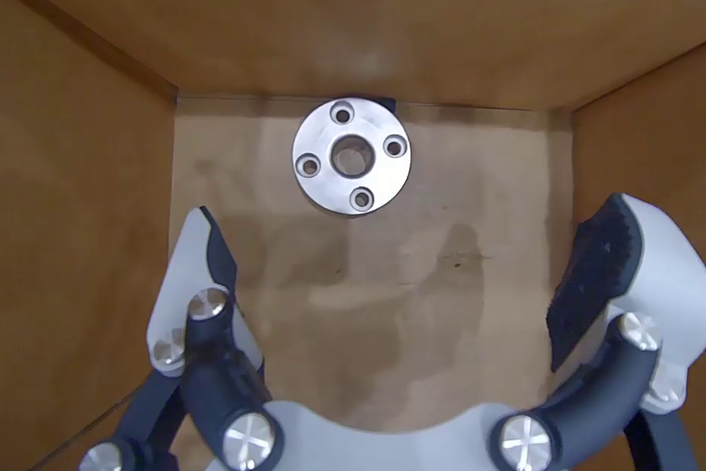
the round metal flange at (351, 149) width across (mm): 57
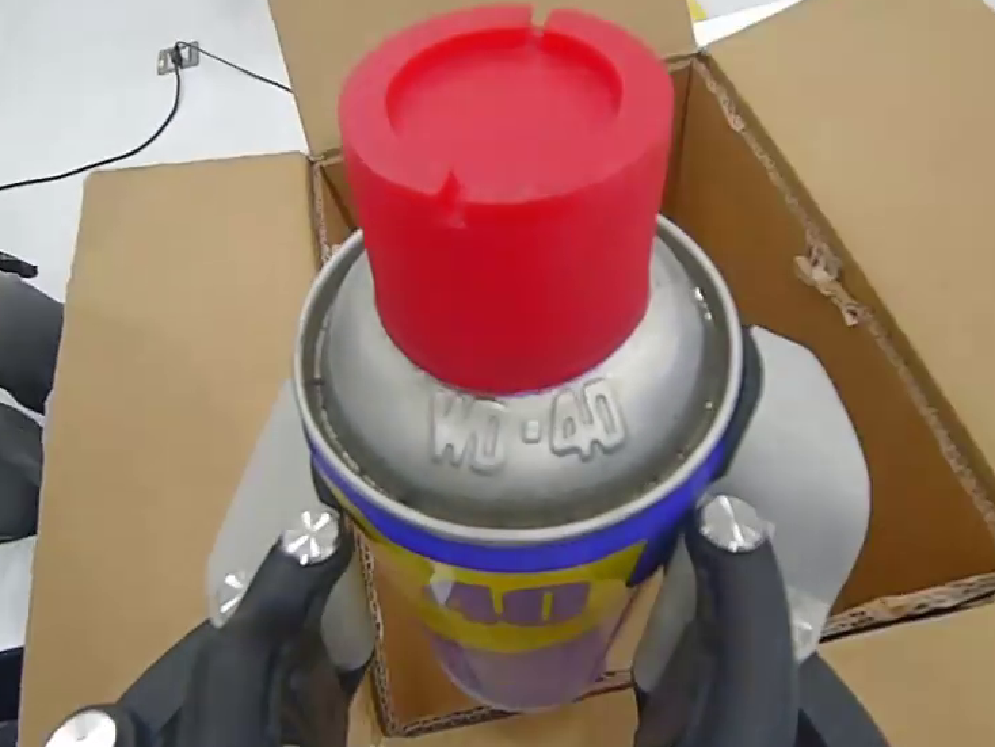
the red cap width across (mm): 33
